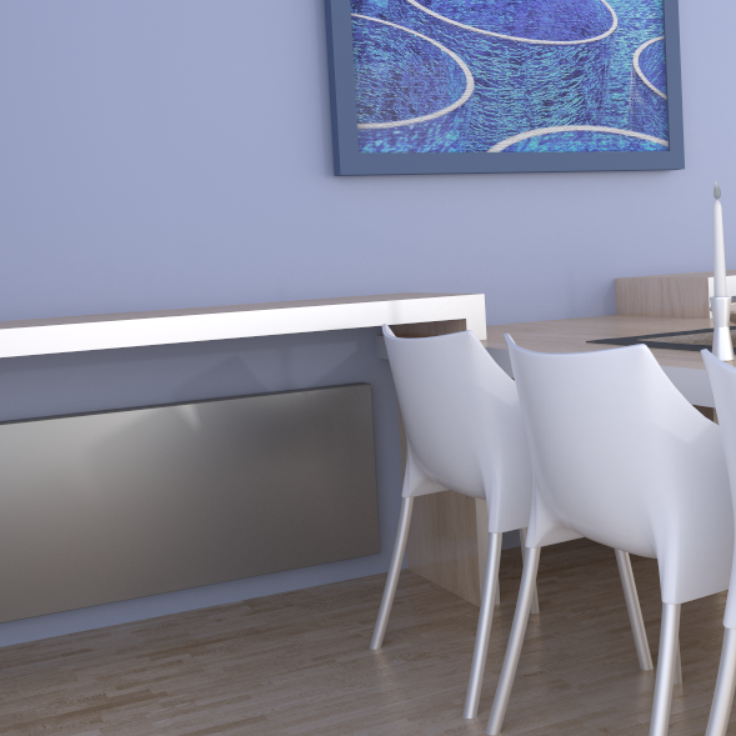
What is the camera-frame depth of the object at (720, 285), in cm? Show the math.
Edges: (714, 183), (724, 362)
Real span parallel to the image plane ≈ 34.7 cm
Span in pixels = √((724 − 714)² + (362 − 183)²) = 179 px
Focal length ≈ 1110 px
Depth = focal length × real span / span in pixels = 1110 × 34.7 / 179 = 215.2 cm
